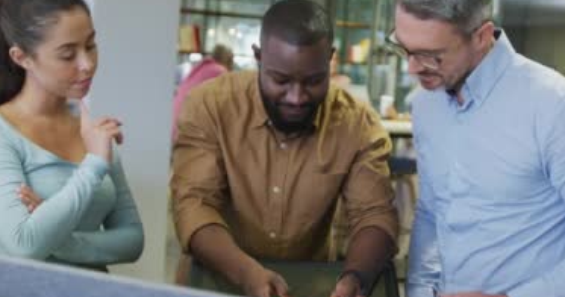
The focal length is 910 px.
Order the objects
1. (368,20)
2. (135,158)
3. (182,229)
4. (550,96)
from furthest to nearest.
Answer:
1. (368,20)
2. (135,158)
3. (182,229)
4. (550,96)

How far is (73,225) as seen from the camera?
5.28 ft

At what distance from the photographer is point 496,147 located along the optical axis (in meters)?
1.58

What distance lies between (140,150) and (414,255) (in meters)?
2.81

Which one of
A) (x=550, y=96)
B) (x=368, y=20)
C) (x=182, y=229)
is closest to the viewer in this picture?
(x=550, y=96)

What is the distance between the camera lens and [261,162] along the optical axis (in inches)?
72.6

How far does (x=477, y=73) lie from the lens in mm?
1605

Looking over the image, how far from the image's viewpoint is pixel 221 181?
73.4 inches

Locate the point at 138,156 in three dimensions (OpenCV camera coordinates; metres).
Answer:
(-0.70, 0.04, 4.45)

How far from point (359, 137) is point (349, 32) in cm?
970

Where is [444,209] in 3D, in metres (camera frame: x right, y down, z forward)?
(0.30, 0.11, 1.69)

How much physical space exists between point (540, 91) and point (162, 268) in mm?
3497

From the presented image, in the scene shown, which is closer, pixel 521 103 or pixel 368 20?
pixel 521 103

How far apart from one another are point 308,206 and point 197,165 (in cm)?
24

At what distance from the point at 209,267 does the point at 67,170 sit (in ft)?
1.10

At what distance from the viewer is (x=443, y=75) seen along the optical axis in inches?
61.6

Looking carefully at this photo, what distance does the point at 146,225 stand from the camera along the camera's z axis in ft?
14.4

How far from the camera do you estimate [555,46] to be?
8281mm

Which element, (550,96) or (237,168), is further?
(237,168)

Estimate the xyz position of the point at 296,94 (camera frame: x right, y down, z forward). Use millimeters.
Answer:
(26, -100, 1696)

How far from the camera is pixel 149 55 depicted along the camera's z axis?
4427 millimetres

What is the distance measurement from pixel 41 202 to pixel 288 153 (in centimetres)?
49

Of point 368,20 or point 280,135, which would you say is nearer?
point 280,135
